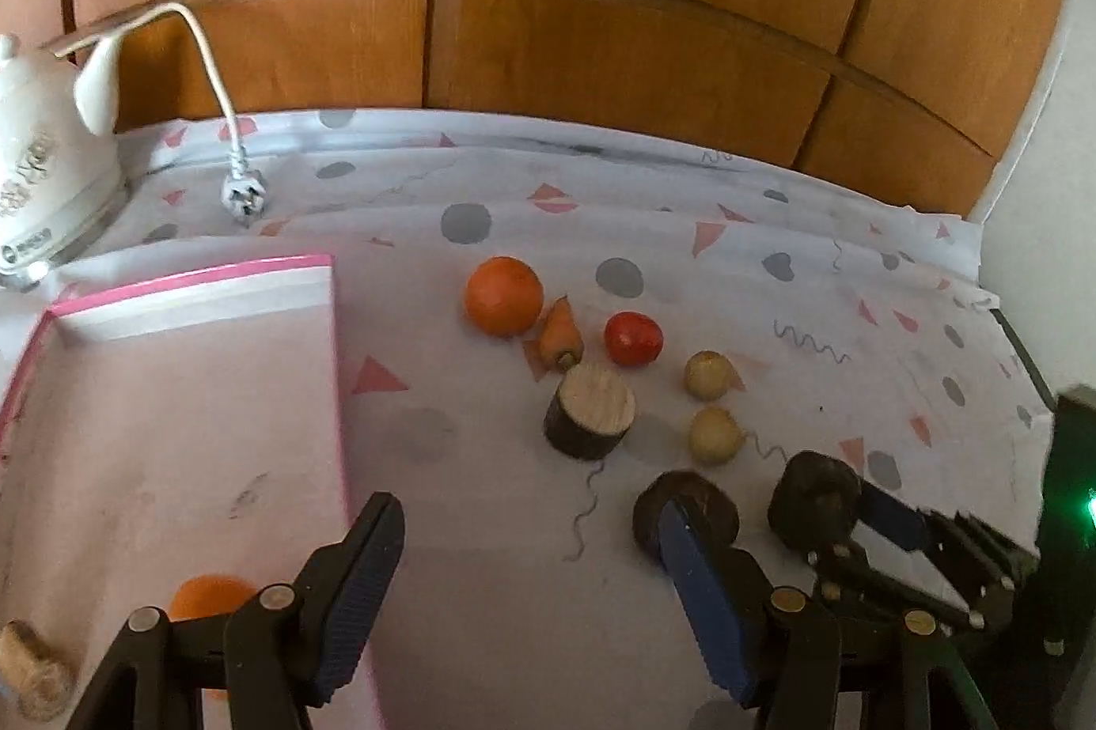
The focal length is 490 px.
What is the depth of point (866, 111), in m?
0.38
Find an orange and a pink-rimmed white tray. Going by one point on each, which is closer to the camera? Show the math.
Orange: pixel (502, 293), depth ≈ 22.8 cm
Pink-rimmed white tray: pixel (168, 432), depth ≈ 17.1 cm
Compare the depths: 17.1 < 22.8
Answer: pink-rimmed white tray
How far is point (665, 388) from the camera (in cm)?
24.4
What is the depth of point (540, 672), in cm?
14.3
